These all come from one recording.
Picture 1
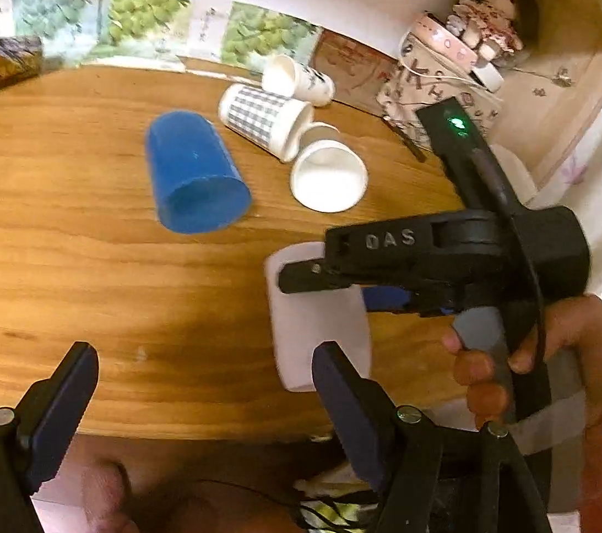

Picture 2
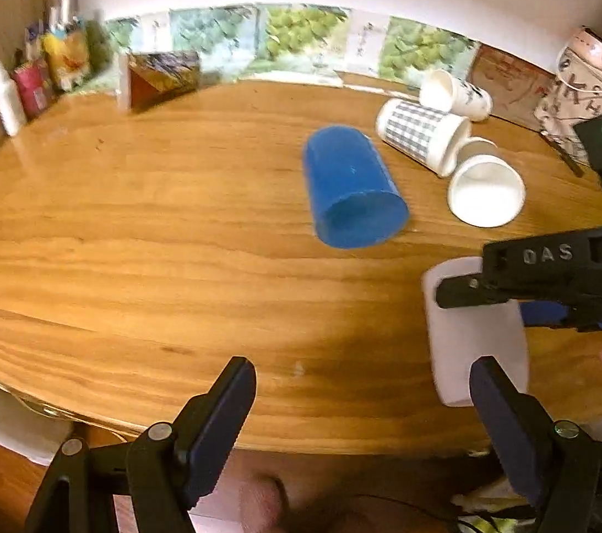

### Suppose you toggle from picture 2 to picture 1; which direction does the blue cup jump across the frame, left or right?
left

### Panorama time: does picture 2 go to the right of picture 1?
no

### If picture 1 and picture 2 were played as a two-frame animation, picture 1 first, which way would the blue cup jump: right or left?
right

